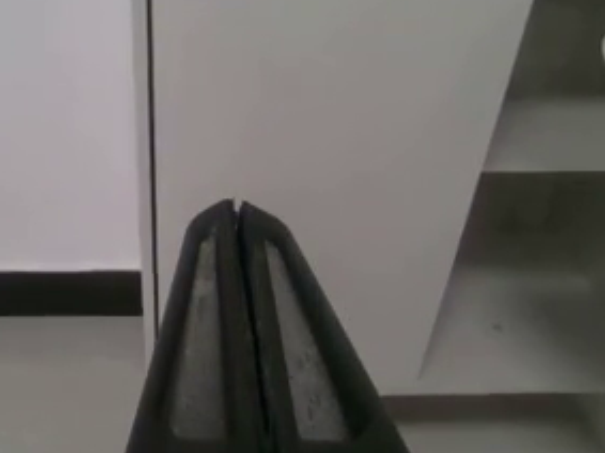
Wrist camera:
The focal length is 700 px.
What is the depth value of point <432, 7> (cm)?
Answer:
Around 51.3 centimeters
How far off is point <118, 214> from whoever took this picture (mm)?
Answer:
Around 887 millimeters
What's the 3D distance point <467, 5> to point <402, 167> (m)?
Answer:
Around 0.131 meters
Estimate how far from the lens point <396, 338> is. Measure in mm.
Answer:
Around 698 millimeters
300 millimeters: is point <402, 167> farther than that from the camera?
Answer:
Yes
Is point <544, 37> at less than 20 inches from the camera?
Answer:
No
